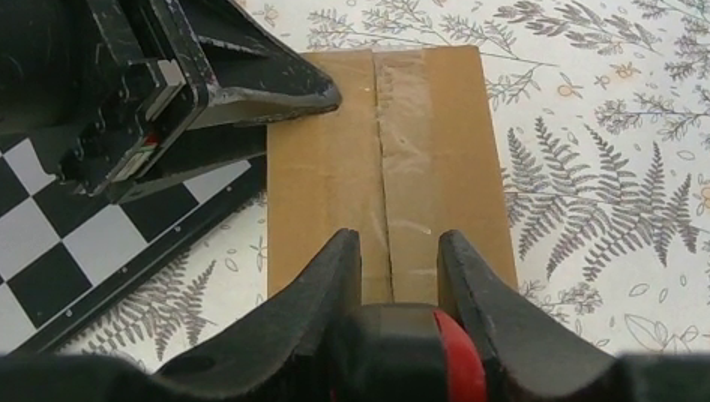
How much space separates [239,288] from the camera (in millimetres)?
380

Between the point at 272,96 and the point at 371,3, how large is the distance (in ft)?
0.74

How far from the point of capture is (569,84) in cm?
40.5

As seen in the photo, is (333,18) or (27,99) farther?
(333,18)

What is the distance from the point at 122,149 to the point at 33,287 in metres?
0.19

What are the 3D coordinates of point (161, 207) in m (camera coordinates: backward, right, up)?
(-0.378, -0.109, -0.003)

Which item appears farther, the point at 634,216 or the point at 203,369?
the point at 634,216

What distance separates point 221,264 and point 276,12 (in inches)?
7.04

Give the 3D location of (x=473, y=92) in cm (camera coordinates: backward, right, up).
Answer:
(-27.2, 5.1, 4.7)

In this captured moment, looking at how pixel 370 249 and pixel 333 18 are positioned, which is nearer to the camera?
pixel 370 249

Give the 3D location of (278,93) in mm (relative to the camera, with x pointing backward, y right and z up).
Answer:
(-248, -29, 41)

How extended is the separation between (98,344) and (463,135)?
242mm

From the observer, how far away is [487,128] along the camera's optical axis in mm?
265

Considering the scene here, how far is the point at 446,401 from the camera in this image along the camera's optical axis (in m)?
0.08

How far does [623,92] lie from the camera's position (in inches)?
15.75

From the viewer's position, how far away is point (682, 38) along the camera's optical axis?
410mm

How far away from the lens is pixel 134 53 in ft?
0.66

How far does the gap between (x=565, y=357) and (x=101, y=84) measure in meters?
0.18

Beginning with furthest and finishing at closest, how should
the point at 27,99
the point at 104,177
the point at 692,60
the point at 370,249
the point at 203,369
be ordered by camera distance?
the point at 692,60 → the point at 370,249 → the point at 104,177 → the point at 27,99 → the point at 203,369

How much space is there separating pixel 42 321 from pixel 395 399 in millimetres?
330

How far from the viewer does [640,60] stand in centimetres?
40.7

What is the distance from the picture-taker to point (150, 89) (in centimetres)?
20.0

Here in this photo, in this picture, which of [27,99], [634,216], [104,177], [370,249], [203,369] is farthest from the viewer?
[634,216]
